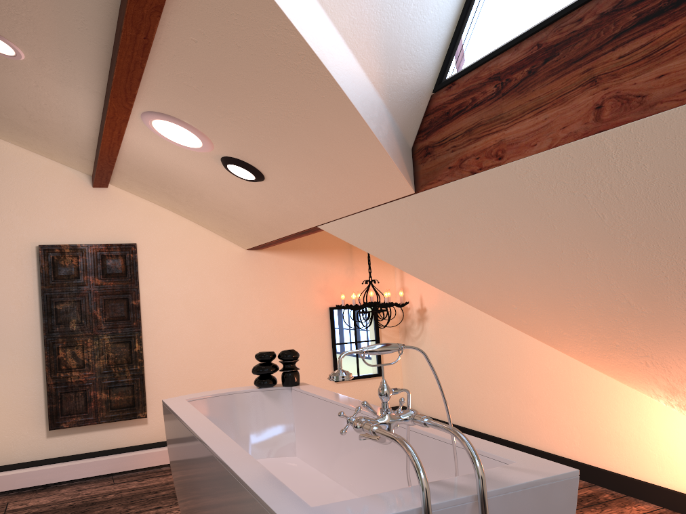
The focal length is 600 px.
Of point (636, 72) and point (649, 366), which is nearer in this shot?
point (636, 72)

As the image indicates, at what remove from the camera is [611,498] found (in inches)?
123

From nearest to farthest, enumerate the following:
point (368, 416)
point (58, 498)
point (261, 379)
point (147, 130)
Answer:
point (368, 416) → point (147, 130) → point (261, 379) → point (58, 498)

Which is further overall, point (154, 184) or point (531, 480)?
point (154, 184)

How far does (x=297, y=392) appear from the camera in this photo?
3.27 meters

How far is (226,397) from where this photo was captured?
328 cm

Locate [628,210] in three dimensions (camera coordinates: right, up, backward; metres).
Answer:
(0.82, 0.13, -1.73)

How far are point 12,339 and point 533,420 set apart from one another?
139 inches

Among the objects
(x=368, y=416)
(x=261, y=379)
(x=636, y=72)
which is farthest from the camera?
(x=261, y=379)

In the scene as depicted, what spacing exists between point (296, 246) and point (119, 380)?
1.72m

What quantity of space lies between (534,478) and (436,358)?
3.28 m

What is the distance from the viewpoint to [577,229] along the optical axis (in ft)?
6.32

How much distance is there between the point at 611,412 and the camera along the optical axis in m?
3.26

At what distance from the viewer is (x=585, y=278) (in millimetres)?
2066

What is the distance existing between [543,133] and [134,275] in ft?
11.1

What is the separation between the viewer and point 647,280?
1862 mm

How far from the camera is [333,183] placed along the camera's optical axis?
108 inches

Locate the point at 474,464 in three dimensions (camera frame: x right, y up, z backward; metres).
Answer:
(0.32, -0.51, -1.44)

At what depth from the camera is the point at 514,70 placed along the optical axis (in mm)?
1937

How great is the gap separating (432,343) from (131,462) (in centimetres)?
242

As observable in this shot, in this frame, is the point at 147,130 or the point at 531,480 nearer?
the point at 531,480

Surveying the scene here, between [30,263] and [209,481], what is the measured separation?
9.07ft

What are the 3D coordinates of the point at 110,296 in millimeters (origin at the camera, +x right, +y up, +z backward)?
(-1676, -288, -4314)
